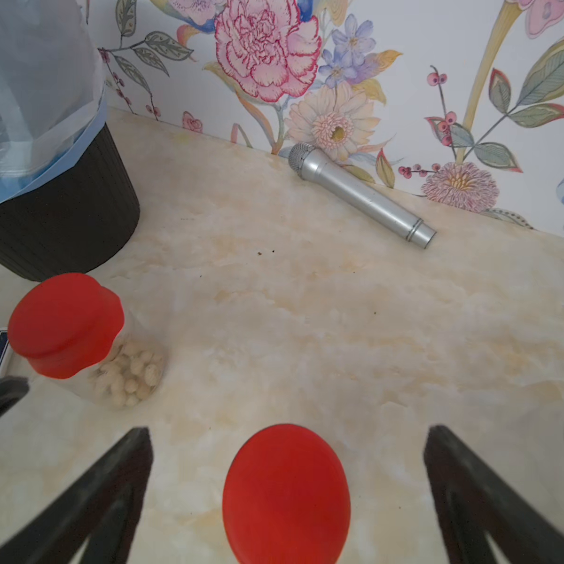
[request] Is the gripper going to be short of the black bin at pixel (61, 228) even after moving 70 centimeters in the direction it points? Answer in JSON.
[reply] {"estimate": false}
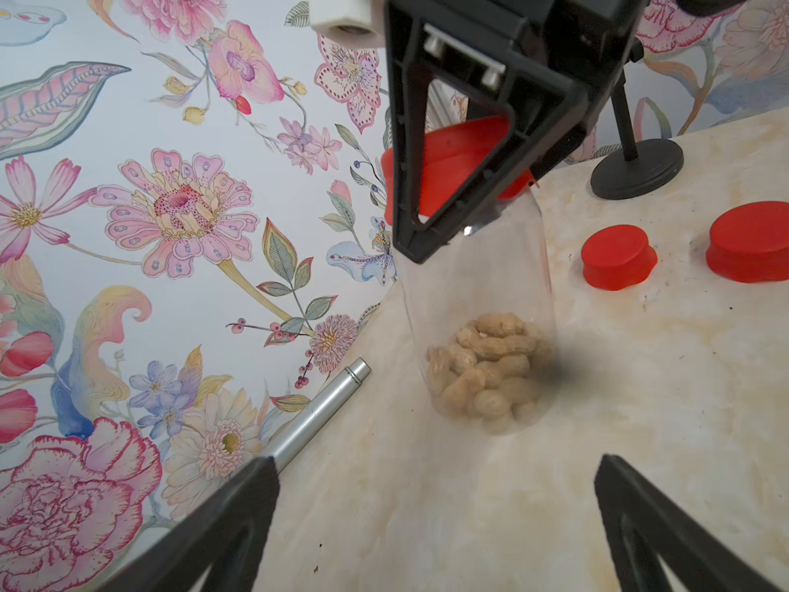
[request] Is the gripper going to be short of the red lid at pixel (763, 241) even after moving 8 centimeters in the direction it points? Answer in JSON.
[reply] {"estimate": true}
